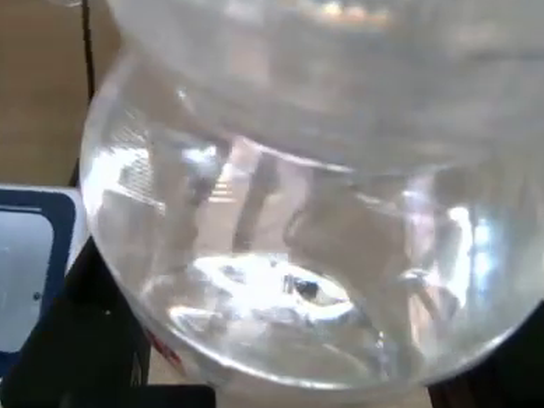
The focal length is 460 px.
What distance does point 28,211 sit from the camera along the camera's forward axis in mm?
226

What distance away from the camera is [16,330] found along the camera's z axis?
0.21 m

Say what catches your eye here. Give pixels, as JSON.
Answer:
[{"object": "bottle", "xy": [316, 232]}]

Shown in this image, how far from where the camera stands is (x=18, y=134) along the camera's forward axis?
0.32 metres

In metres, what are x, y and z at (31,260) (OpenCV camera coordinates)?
(-0.121, 0.029, 0.220)

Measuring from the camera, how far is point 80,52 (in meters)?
0.35

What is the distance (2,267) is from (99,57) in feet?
0.63

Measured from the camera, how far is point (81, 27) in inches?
14.12

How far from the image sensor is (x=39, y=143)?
32.1 centimetres

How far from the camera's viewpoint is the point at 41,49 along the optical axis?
353 mm

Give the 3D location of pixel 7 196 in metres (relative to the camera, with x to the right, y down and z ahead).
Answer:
(-0.139, -0.004, 0.228)

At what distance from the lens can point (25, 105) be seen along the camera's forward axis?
0.33 m
